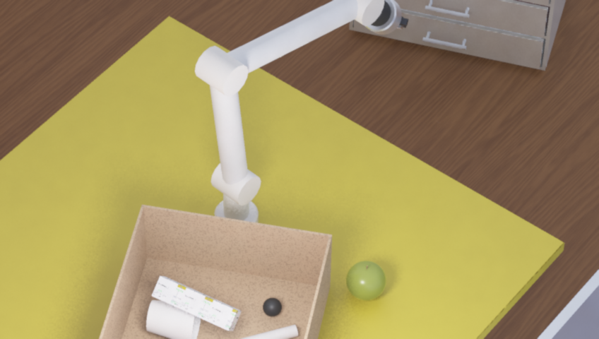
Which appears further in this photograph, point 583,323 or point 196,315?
point 196,315

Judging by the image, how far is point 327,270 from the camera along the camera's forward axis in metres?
4.561

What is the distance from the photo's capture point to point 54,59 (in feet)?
20.186

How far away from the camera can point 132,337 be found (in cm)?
457.2

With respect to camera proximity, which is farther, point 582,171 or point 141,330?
point 582,171

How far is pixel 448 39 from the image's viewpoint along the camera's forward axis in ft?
20.165

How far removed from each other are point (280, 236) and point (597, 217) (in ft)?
4.838

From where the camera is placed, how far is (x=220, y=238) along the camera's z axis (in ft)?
15.136

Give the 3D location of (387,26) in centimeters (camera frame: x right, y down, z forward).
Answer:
(18.7, -30.5, 473.2)

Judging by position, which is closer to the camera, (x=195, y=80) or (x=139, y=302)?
(x=139, y=302)

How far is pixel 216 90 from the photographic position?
4398 millimetres

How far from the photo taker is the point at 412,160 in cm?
490.7

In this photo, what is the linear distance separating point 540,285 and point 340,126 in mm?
938

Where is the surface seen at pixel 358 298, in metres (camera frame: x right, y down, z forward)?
(0.123, 0.268, 4.620)

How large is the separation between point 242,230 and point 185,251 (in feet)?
0.521

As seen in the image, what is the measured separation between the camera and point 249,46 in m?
4.419

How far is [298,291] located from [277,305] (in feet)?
0.278
